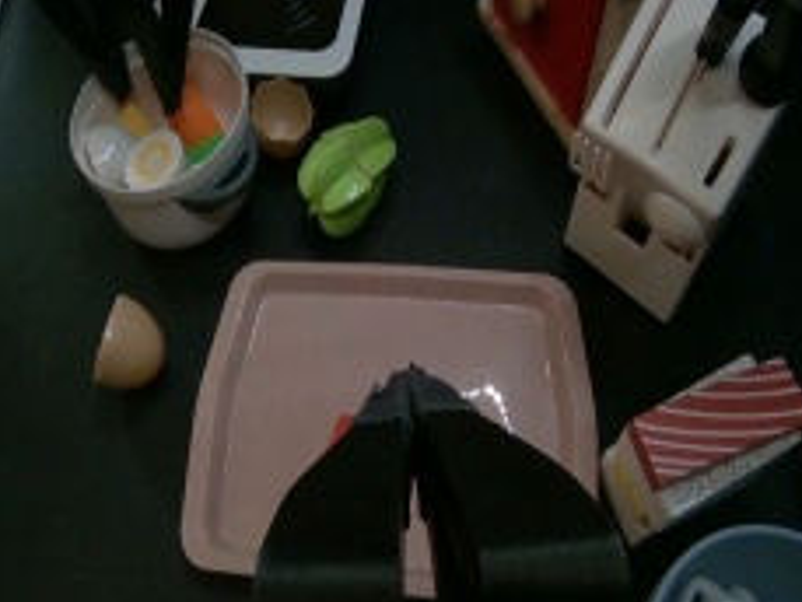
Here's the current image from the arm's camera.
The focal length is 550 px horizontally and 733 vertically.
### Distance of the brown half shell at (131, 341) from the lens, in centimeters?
Roughly 29.5cm.

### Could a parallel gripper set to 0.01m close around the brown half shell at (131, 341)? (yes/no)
No.

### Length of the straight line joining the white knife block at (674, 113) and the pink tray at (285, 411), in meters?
Roughly 0.219m.

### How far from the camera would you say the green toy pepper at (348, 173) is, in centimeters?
Roughly 33.4cm.

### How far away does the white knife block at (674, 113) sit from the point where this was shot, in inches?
Roughly 9.3in.

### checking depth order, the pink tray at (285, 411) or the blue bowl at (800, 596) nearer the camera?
The blue bowl.

